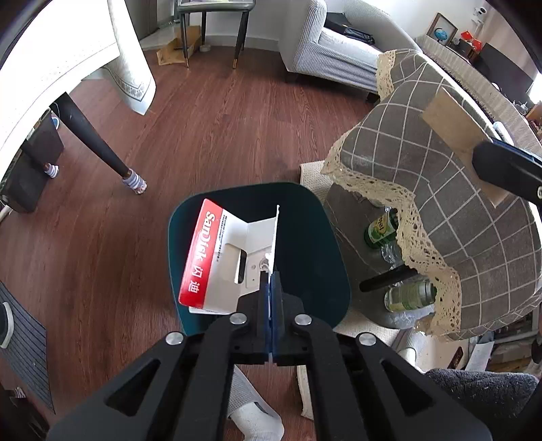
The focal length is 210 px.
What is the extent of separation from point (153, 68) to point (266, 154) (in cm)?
106.4

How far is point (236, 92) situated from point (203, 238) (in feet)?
3.096

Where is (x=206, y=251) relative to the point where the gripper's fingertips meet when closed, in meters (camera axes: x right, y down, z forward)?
(-0.042, -0.017, 0.004)

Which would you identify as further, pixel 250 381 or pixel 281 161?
pixel 281 161

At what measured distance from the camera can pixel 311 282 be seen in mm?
366

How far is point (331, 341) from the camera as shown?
0.210 ft

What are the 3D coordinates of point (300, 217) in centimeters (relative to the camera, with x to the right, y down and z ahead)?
(5.3, -1.3, 35.3)

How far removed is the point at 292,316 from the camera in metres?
0.085

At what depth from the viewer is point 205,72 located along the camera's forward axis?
2.937ft

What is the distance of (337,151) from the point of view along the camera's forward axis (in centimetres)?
28.5

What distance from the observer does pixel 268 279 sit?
0.111 meters

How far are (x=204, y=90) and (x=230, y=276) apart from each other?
99.5 centimetres

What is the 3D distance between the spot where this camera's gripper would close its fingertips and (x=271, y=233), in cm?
3.2

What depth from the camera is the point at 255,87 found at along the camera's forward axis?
87.5 cm

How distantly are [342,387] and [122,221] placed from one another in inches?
25.81

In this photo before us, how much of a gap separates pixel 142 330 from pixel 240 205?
412 millimetres

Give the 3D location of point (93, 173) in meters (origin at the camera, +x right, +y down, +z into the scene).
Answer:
(-0.647, -0.188, 0.545)

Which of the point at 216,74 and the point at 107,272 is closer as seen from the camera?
the point at 107,272

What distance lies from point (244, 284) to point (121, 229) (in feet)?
1.795

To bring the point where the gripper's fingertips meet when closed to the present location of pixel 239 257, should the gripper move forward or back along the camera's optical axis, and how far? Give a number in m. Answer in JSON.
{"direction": "forward", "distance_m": 0.022}

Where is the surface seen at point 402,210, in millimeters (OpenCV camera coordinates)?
(168, -19, 224)

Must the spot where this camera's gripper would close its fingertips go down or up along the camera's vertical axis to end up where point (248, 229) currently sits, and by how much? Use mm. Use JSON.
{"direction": "up", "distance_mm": 31}

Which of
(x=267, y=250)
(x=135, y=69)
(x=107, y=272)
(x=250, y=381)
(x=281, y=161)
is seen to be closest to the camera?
(x=267, y=250)

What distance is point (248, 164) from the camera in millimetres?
662

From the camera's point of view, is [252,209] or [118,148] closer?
[252,209]

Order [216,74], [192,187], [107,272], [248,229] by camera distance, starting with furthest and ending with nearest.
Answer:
[216,74] > [192,187] > [107,272] > [248,229]

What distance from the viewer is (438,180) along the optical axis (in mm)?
156
